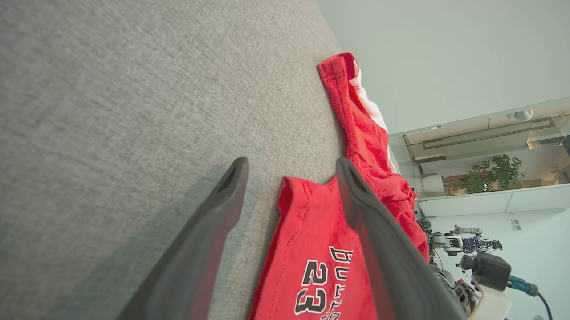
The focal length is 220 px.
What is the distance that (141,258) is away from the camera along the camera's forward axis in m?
0.078

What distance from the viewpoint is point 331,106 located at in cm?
22.0

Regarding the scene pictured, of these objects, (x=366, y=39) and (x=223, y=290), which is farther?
(x=366, y=39)

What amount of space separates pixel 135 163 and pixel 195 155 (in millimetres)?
24

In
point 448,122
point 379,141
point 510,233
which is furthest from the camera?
point 510,233

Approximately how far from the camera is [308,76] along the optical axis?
0.190 m

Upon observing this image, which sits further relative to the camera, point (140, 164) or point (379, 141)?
point (379, 141)

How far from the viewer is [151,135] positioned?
83mm

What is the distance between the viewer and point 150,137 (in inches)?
3.26

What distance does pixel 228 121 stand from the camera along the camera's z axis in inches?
4.41

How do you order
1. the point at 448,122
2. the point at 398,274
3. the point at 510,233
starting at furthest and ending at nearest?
1. the point at 510,233
2. the point at 448,122
3. the point at 398,274

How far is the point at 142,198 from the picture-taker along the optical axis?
79 mm

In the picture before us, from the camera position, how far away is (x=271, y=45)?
151 mm

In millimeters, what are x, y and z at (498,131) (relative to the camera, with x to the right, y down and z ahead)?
(3480, -364, 3428)

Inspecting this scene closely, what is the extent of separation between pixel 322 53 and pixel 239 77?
0.144m

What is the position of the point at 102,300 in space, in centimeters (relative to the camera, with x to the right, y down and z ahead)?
(-6.1, 4.9, 6.8)

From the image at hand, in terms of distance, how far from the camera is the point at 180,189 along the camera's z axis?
9.0 cm

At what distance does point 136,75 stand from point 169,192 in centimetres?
4.7

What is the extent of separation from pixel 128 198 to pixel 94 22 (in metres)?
0.063

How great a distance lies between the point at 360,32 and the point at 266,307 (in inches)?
26.78

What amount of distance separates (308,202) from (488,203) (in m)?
4.310

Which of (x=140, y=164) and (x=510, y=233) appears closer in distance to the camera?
(x=140, y=164)

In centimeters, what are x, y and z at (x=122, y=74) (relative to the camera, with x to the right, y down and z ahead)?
(-6.0, -2.9, 7.7)
